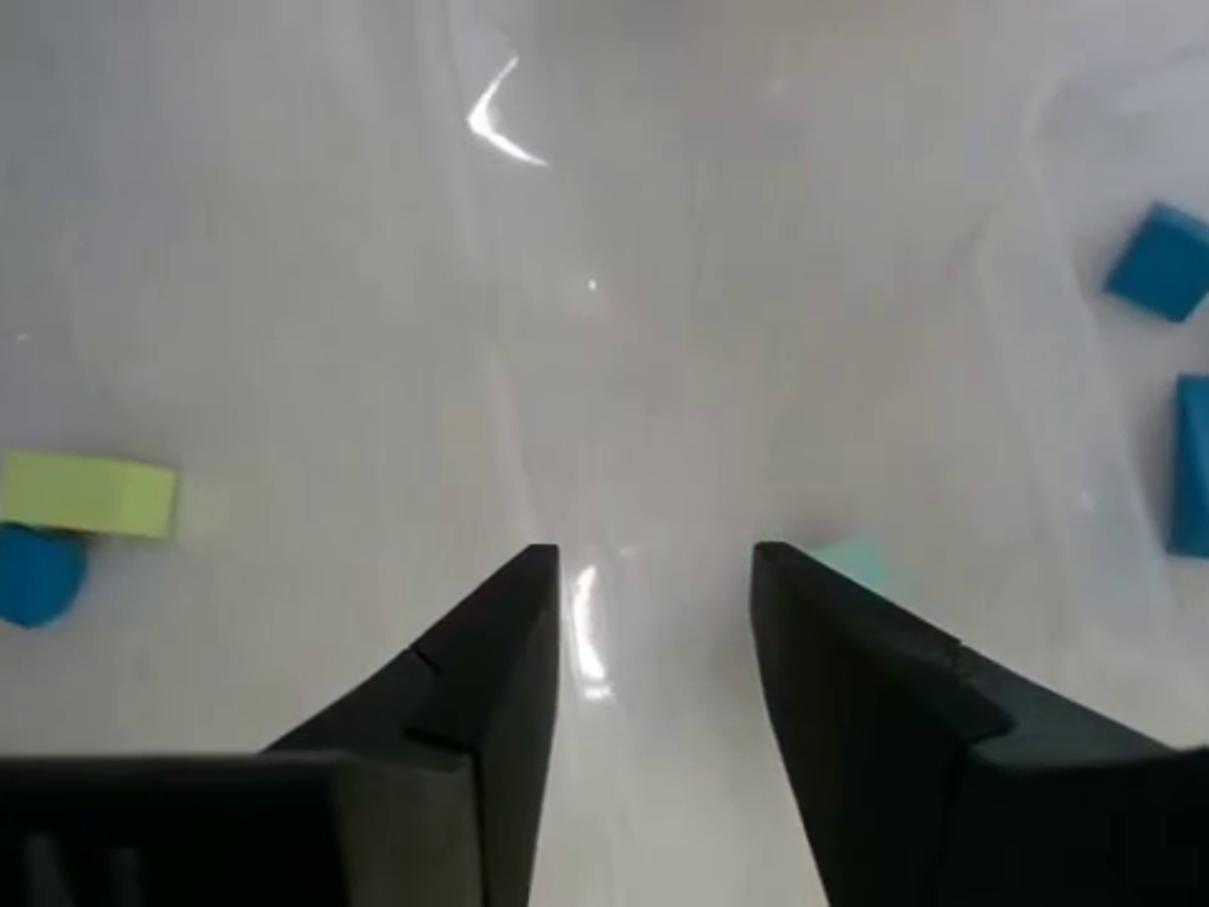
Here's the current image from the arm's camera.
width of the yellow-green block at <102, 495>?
0.030 m

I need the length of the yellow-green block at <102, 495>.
0.068 m

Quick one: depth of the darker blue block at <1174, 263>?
0.293 m

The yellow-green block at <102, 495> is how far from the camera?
0.334 m

